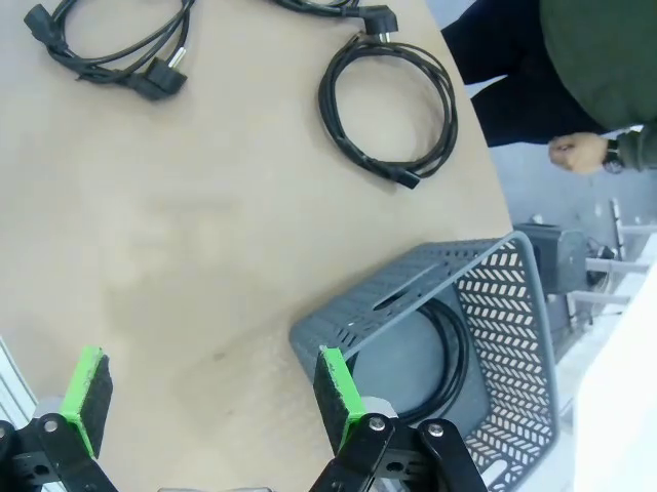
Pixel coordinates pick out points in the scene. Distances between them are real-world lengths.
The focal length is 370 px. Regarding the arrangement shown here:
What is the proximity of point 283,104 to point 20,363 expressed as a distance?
0.362m

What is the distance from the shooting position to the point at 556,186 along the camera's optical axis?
160.7cm

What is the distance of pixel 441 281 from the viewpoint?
28.4 centimetres

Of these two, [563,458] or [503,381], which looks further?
[563,458]

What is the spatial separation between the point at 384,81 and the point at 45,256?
384 mm

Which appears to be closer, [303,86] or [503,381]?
[303,86]

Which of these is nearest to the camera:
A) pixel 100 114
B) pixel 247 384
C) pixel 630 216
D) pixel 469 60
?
pixel 100 114

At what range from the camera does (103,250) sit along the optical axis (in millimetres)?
287

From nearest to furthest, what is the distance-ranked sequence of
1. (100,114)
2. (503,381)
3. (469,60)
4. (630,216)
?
1. (100,114)
2. (503,381)
3. (469,60)
4. (630,216)

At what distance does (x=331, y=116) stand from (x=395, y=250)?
0.155 m

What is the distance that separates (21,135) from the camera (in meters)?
0.248

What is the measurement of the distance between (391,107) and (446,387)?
33.7cm

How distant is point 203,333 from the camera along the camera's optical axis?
0.324 meters

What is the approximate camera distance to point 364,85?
0.369 metres

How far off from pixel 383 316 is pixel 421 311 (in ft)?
0.484

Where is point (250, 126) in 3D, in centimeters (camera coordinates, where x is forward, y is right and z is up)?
(32.9, -7.2, 11.8)

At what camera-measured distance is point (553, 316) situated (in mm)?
1611

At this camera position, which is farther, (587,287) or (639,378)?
(587,287)

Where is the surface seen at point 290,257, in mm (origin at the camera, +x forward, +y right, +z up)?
(351, -36, -4)

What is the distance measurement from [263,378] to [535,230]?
1250 mm

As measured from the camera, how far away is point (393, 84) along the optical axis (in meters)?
0.382

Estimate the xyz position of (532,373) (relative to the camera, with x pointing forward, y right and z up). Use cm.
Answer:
(37.0, 23.5, -13.9)

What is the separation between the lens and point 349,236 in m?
0.373
